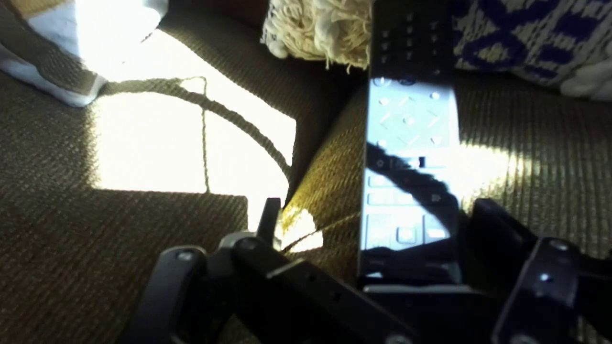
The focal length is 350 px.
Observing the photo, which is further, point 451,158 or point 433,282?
point 451,158

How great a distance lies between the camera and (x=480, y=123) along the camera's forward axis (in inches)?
8.02

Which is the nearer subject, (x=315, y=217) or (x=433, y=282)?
(x=433, y=282)

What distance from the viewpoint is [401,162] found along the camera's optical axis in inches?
6.64

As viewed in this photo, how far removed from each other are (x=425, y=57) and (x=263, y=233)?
5.14 inches

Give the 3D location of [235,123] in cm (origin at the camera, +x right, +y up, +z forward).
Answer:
(-5.0, 3.5, 24.4)

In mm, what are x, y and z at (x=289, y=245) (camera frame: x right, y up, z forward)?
(-11, -42, 202)

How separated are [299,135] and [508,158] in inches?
5.68

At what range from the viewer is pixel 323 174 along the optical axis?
0.234m

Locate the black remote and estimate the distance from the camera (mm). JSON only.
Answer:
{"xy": [407, 190], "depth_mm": 162}

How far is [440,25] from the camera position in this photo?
19.4 cm

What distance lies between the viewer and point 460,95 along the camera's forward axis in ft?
0.745

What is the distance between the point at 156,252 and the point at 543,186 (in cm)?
19.3

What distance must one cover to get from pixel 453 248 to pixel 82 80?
225 millimetres

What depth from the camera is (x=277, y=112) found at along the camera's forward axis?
26.6 centimetres

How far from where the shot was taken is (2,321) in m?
0.151

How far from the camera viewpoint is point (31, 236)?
16.5 centimetres

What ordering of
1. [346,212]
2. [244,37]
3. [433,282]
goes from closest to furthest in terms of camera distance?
[433,282], [346,212], [244,37]
